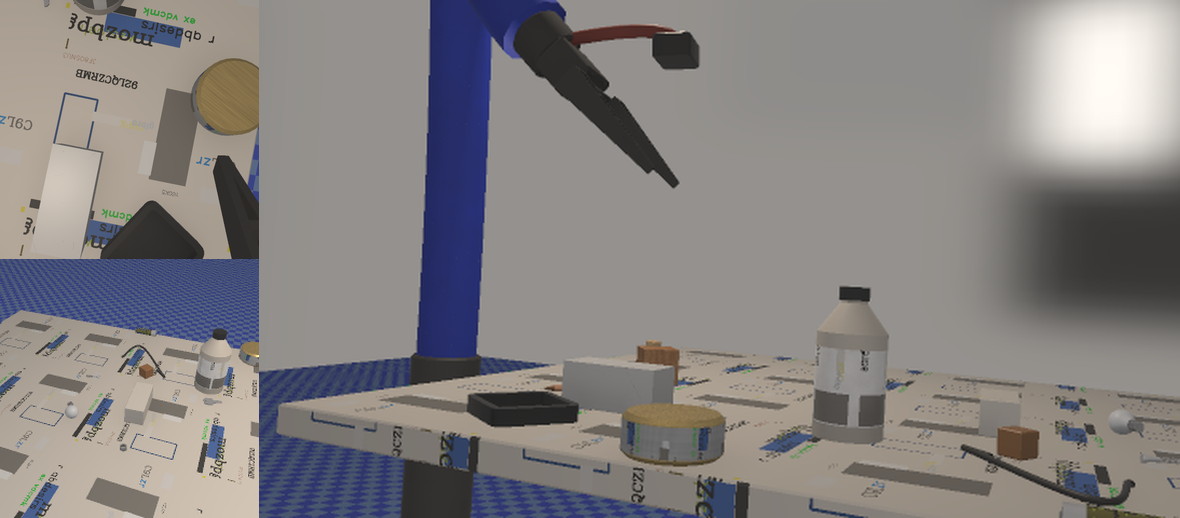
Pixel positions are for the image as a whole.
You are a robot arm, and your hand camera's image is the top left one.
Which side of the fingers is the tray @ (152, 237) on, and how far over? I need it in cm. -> 3.5 cm right
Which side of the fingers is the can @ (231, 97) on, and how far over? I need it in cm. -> 12.0 cm right
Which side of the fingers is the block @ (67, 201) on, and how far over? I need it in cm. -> 5.3 cm left
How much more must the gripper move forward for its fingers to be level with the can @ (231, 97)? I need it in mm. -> ~190 mm
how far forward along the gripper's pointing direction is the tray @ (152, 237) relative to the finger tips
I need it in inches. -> ~3.9 in
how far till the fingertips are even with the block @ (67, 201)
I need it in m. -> ~0.099 m
